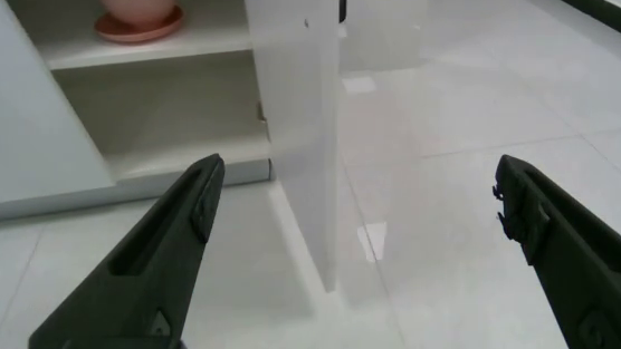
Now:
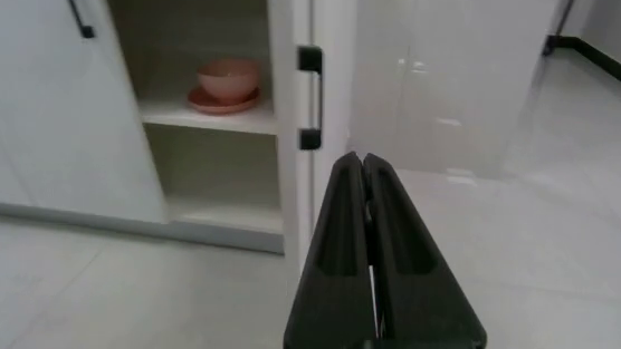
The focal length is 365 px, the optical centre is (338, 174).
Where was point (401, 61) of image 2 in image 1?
out of view
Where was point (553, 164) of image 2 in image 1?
[459, 42]
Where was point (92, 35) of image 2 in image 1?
out of view
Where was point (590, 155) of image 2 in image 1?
[485, 28]
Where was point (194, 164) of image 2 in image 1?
[115, 117]
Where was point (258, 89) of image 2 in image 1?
[178, 8]
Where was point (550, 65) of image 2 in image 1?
out of view
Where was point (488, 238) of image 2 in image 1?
[427, 117]
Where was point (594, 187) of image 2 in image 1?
[496, 55]
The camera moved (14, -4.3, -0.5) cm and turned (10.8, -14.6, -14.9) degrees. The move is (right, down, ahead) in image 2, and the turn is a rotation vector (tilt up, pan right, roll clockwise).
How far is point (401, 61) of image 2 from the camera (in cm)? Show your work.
In image 1: out of view, so can't triangulate
Estimated depth ≈ 121.8 cm
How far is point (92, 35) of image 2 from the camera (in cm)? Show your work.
In image 1: out of view, so can't triangulate
Estimated depth ≈ 66.2 cm
